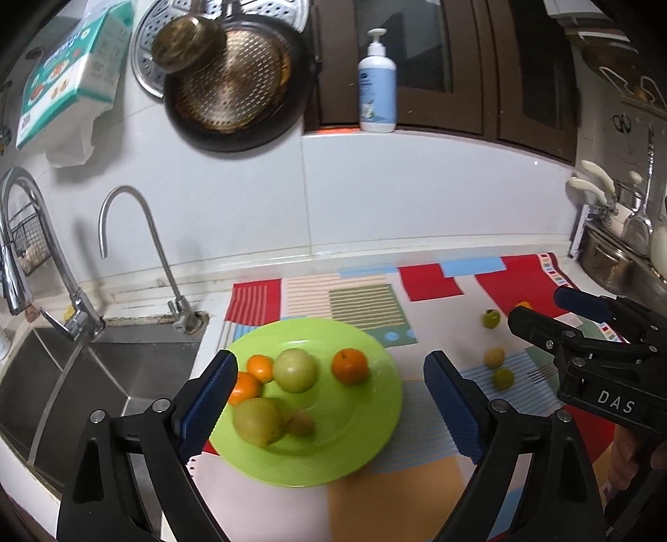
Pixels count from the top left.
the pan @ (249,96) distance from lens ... 25 centimetres
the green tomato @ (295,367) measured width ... 5 centimetres
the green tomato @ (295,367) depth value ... 25 centimetres
